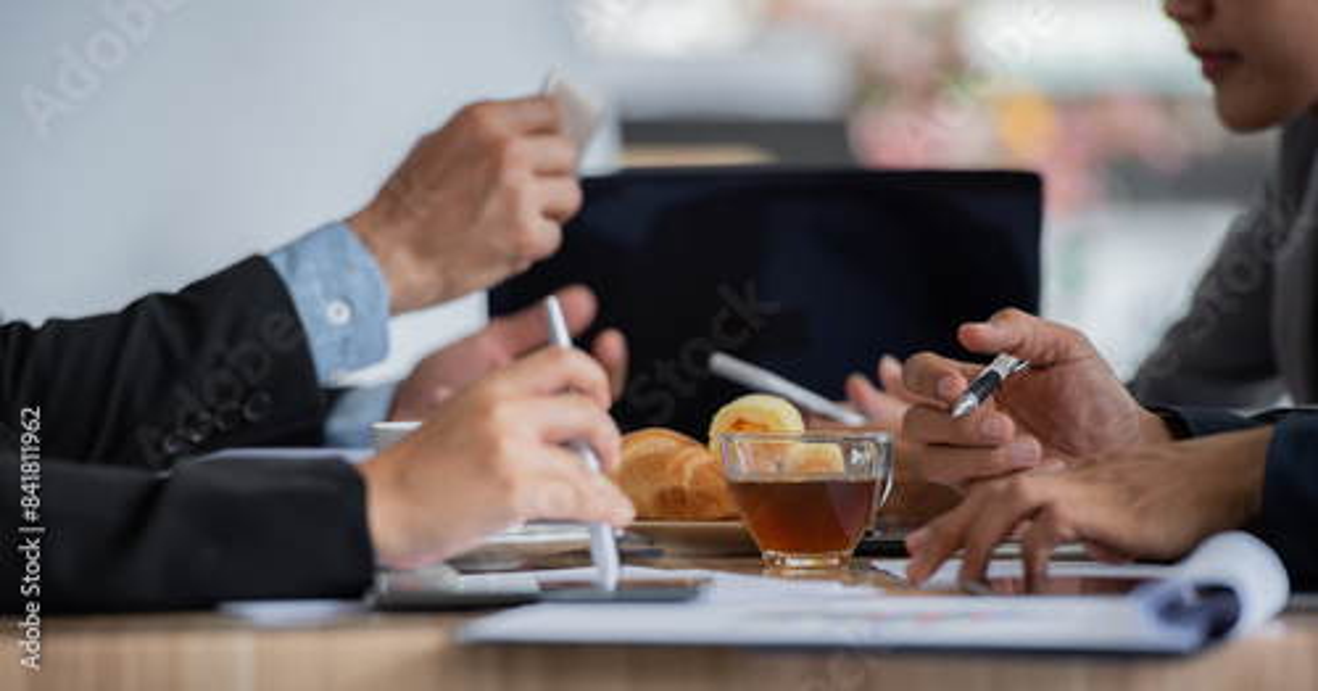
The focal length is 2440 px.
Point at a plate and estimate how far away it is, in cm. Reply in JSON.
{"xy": [697, 536], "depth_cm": 112.0}
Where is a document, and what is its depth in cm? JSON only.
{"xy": [942, 621], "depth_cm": 83.9}
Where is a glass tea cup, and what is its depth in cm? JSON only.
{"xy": [807, 491], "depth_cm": 105.8}
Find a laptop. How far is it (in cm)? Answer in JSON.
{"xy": [786, 275], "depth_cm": 161.2}
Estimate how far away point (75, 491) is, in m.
0.923
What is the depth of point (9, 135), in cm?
214.0
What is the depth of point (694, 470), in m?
1.174
